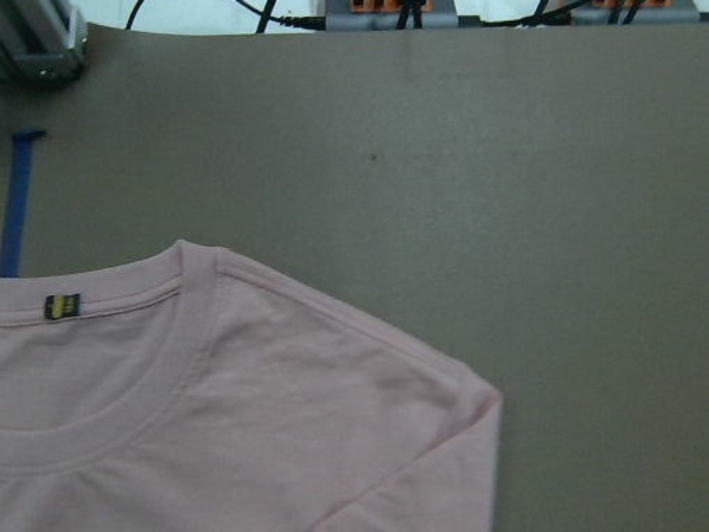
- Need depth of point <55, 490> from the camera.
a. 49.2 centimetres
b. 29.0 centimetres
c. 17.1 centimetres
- b.
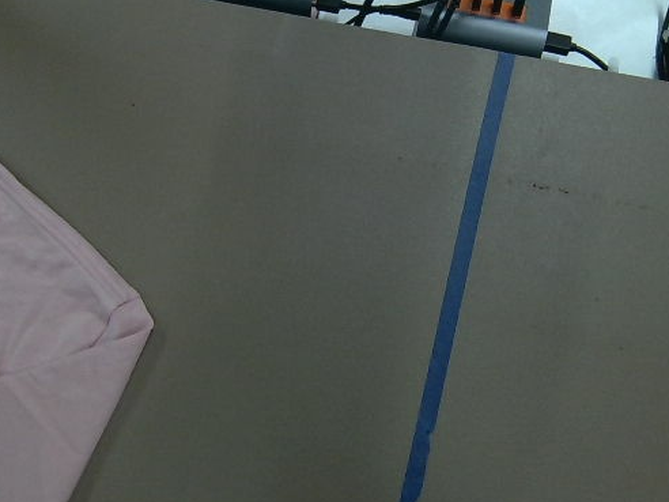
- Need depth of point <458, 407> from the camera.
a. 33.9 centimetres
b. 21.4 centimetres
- a.
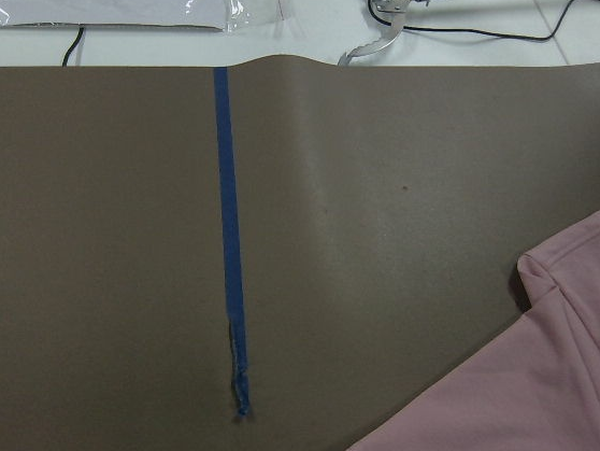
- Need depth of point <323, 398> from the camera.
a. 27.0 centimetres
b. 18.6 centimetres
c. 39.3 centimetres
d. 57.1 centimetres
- a.
